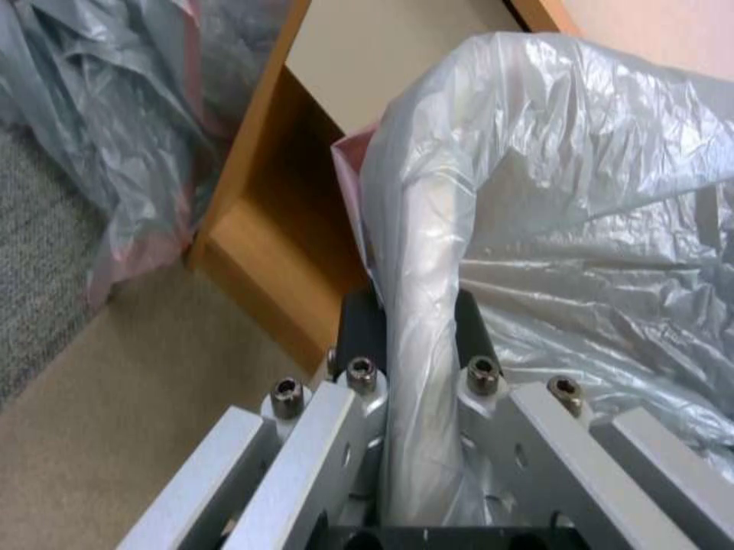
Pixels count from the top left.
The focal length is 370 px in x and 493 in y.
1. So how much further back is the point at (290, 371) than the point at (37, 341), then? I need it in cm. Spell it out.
Sixteen centimetres
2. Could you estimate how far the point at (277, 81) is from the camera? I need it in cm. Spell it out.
Thirty-four centimetres
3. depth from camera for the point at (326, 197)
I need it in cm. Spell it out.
Sixty-one centimetres
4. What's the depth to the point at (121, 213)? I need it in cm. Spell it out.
Thirty-three centimetres
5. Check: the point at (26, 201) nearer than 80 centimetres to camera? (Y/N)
Y
